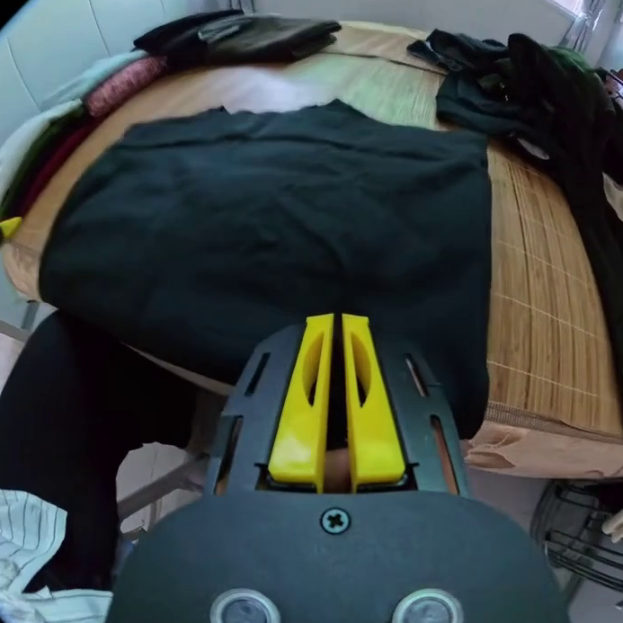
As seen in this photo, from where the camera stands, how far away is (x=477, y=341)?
0.144m

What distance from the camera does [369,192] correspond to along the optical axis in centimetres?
21.4

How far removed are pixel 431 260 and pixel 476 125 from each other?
0.349 metres

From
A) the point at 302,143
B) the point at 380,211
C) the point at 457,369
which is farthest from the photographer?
the point at 302,143

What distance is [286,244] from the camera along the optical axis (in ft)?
0.649

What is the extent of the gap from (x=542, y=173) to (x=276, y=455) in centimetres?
52.8

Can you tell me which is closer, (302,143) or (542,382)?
(542,382)

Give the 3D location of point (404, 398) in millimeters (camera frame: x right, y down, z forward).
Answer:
(30, 28, 74)

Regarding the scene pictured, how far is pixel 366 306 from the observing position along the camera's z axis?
0.566 ft

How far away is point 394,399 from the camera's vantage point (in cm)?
7.4

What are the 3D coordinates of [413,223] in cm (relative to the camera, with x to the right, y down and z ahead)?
(8.3, -7.5, 19.3)

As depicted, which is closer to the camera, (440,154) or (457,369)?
(457,369)

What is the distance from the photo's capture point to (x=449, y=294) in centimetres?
16.2

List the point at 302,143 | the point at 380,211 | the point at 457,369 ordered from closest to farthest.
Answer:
the point at 457,369
the point at 380,211
the point at 302,143

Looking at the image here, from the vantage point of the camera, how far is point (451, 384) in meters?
0.140

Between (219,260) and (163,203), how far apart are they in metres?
0.120

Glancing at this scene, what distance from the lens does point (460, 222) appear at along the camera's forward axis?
7.25 inches

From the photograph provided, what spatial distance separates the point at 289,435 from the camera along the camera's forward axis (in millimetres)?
67

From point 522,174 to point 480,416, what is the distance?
1.257 ft

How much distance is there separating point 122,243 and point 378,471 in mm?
302

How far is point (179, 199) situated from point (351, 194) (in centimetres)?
17.7

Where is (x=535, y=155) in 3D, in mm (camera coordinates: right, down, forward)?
(362, -276, 266)

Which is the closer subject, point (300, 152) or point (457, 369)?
point (457, 369)
